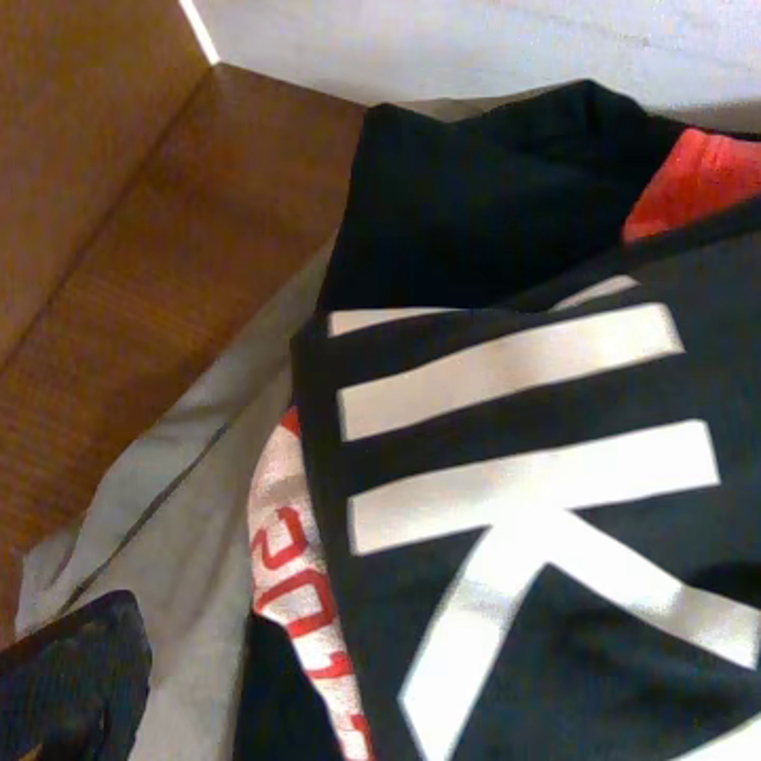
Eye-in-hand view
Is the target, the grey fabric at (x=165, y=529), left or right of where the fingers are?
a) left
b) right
a
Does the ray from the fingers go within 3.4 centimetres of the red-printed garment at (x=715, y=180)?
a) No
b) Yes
a
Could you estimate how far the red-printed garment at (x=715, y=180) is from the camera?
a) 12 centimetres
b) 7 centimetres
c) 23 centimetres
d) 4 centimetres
c
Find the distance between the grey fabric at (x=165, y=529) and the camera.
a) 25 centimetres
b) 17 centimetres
a
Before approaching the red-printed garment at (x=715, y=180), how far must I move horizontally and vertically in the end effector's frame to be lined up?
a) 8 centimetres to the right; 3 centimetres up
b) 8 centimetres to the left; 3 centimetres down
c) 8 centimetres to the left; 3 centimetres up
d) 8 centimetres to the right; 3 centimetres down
a
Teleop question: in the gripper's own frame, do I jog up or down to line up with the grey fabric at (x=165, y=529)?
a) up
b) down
b
